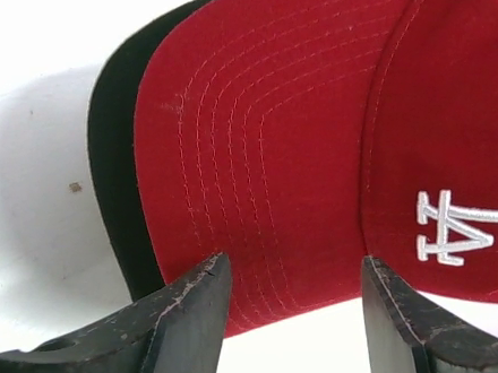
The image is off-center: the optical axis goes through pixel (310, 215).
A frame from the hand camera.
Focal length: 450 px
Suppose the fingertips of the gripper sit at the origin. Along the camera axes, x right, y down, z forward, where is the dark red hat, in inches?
(2.1, -2.1, 0.2)
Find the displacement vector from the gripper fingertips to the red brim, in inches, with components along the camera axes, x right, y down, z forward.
(-0.6, -2.2, 0.3)
